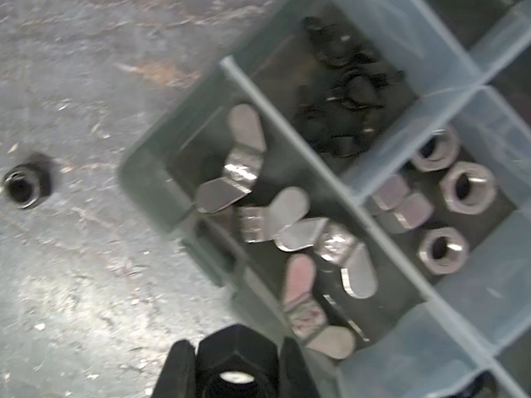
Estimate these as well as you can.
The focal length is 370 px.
How long would a straight line from the silver nut at (468, 183) to the black nut at (237, 359) be?
A: 277 mm
B: 159 mm
=> B
From where this photo was taken, how far away is the silver nut at (468, 183)?
A: 98 mm
B: 189 mm
=> B
How wide should I open the fingers to get around the silver nut at (468, 183)?
A: 27 mm
B: 6 mm
C: 13 mm
=> A
How far into the scene is the black nut at (237, 359), counting from the camera?
A: 178 mm
B: 87 mm
=> B
